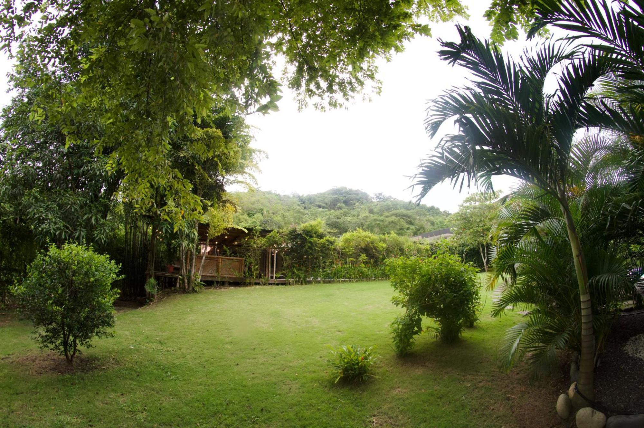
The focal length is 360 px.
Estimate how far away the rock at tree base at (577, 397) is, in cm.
326.2
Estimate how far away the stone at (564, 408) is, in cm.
330.7
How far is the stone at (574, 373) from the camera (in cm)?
365.2
